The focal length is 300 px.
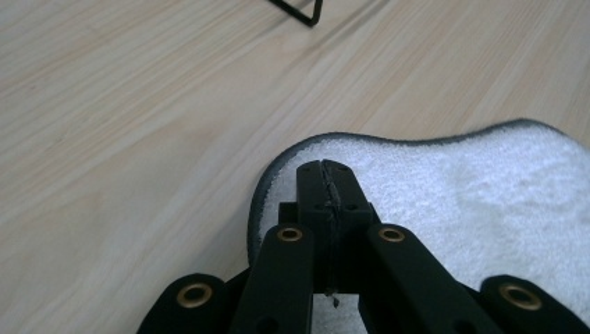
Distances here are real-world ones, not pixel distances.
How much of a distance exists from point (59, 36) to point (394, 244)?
7.50 inches

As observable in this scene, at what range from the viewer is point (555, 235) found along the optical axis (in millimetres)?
138

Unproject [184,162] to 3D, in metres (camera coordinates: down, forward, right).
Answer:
(-0.002, 0.135, -0.050)

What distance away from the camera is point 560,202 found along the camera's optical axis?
0.478 ft

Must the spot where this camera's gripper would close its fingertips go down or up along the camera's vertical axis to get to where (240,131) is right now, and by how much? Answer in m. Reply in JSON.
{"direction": "up", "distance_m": 0.024}

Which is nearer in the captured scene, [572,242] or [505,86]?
[572,242]

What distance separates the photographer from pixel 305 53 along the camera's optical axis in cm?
16.9

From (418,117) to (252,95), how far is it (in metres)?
0.088

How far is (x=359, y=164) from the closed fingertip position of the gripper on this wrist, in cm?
3.3

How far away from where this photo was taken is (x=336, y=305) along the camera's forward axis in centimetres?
9.2

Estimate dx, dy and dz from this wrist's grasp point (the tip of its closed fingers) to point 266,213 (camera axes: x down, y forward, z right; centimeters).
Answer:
(1.0, 0.3, -2.1)

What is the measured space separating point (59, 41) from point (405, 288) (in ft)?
0.640

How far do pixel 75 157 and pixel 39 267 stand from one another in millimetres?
46

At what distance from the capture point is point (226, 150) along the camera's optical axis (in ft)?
0.458

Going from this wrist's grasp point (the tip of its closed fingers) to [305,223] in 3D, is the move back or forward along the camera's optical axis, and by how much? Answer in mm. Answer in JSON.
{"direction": "back", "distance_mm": 34}

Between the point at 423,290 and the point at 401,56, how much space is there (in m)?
0.156

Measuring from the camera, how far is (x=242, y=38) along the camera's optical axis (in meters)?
0.169

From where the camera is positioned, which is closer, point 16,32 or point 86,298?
point 86,298

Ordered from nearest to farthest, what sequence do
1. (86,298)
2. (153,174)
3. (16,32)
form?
(86,298), (153,174), (16,32)

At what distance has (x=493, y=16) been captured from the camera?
20.3 cm

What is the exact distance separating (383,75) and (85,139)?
153mm

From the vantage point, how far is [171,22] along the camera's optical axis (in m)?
0.169

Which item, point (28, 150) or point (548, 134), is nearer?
point (28, 150)

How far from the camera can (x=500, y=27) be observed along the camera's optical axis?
0.199 m

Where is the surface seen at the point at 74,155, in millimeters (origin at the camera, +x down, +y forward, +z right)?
(-5, 131, -97)

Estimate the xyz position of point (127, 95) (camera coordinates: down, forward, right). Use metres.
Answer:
(-0.035, 0.146, -0.082)

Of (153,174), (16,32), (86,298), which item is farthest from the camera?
(16,32)
